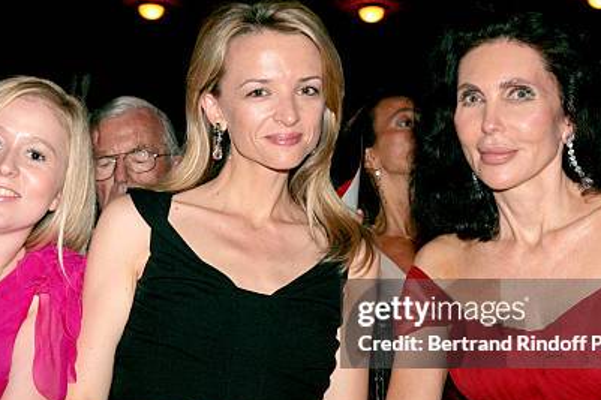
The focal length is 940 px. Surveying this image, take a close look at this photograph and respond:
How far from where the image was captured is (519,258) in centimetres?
237

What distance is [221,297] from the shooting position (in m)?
2.23

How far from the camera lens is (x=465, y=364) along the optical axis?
230 cm

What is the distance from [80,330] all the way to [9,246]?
0.86 ft

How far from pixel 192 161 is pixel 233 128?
0.60ft

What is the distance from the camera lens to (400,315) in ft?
7.84

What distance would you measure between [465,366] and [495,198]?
1.51ft

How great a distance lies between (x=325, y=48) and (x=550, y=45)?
55cm

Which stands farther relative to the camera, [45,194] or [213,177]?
[213,177]

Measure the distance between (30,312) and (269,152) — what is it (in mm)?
683

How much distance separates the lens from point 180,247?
2263 mm

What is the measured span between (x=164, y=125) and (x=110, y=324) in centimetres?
135

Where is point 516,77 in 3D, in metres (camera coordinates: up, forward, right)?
(0.30, 2.31, 0.52)

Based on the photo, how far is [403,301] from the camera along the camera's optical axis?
2.40 meters

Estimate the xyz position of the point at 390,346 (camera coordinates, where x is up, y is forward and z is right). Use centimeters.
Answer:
(-40, 255, 24)

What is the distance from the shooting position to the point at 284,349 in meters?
2.23

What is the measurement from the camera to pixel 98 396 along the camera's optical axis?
215 cm

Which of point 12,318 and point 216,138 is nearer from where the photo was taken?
point 12,318

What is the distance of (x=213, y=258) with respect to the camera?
229 centimetres

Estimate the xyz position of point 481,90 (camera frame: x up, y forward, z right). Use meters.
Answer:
(0.27, 2.34, 0.44)
